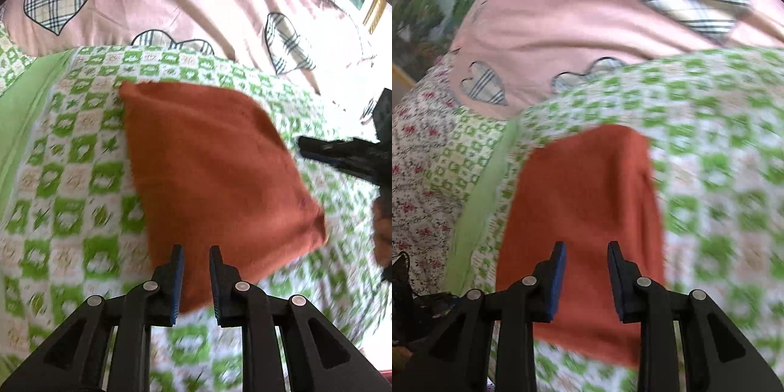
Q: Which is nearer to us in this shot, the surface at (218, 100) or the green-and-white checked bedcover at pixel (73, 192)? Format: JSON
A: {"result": "green-and-white checked bedcover at pixel (73, 192)"}
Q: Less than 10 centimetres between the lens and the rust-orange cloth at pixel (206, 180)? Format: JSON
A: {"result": false}
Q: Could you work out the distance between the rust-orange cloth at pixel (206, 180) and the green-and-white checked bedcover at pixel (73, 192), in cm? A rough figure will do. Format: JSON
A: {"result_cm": 15}
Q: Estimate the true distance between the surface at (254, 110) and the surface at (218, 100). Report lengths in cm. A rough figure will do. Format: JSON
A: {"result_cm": 6}
